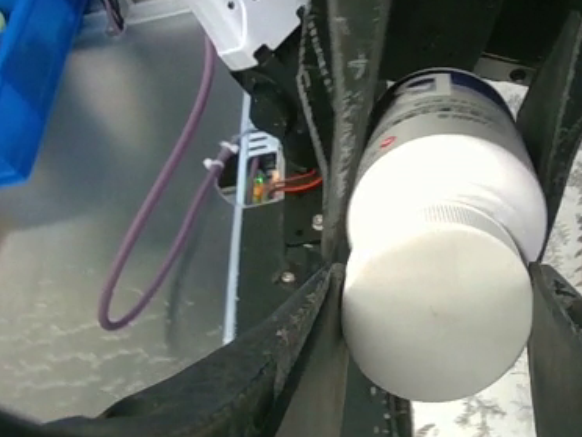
**Question:** What depth does the camera see the spot at (554, 158) at?
(a) 2.1 inches
(b) 7.2 inches
(c) 3.1 inches
(d) 4.7 inches
**Answer:** (b) 7.2 inches

**Question:** What depth does the camera see the spot at (404, 93) at?
(a) 20.9 inches
(b) 7.4 inches
(c) 10.4 inches
(d) 14.8 inches
**Answer:** (b) 7.4 inches

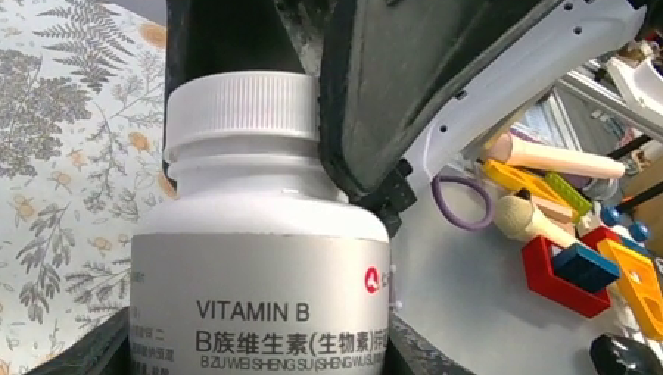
**Question:** What depth does the camera see the spot at (201, 341) at?
(a) 3.9 inches
(b) 7.4 inches
**Answer:** (a) 3.9 inches

**Question:** What depth does the camera see the spot at (644, 55) at?
(a) 29.7 inches
(b) 55.8 inches
(c) 8.4 inches
(d) 15.8 inches
**Answer:** (b) 55.8 inches

